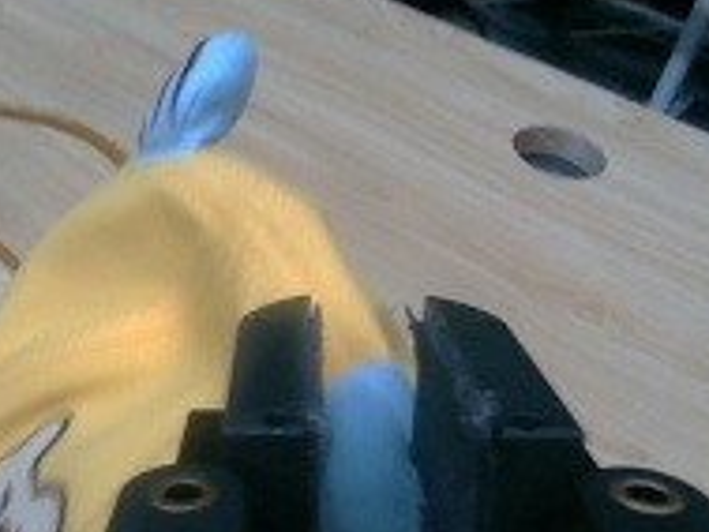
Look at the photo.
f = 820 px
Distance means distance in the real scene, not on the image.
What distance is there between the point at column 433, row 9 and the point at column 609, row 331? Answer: approximately 168.8 cm
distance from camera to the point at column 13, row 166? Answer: approximately 36.6 cm
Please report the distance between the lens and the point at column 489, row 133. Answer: approximately 45.1 cm
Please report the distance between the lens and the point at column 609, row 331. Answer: approximately 34.6 cm
